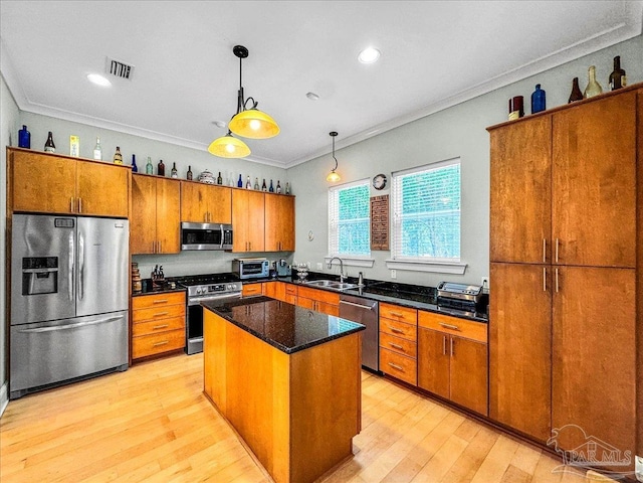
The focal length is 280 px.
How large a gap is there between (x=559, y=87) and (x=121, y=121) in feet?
15.7

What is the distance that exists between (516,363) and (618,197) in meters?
1.30

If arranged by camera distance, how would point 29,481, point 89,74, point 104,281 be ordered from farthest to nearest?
point 104,281 > point 89,74 > point 29,481

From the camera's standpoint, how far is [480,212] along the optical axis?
2883mm

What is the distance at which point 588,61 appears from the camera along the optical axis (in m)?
2.25

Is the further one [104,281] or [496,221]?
[104,281]

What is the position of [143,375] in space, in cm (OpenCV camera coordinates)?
(-202, 152, 322)

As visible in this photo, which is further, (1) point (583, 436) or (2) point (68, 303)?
(2) point (68, 303)

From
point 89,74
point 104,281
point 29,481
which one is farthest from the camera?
point 104,281

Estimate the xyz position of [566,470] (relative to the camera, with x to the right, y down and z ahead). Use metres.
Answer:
(1.61, 1.50, 1.87)

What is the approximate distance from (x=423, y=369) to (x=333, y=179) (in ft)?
8.21

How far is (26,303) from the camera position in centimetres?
275

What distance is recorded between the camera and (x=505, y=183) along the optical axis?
7.24 feet

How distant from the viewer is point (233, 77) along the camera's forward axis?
8.82 ft

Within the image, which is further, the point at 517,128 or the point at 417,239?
the point at 417,239

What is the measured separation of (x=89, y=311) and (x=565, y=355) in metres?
4.33

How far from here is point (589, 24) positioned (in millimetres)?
2023

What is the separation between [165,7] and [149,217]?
8.66 feet

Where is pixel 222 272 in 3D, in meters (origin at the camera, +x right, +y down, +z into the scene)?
(-1.70, 0.53, 4.88)

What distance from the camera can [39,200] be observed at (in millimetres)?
2848

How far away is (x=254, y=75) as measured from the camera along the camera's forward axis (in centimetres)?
266

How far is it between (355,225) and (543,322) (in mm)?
2667

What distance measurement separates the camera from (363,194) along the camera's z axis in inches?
165
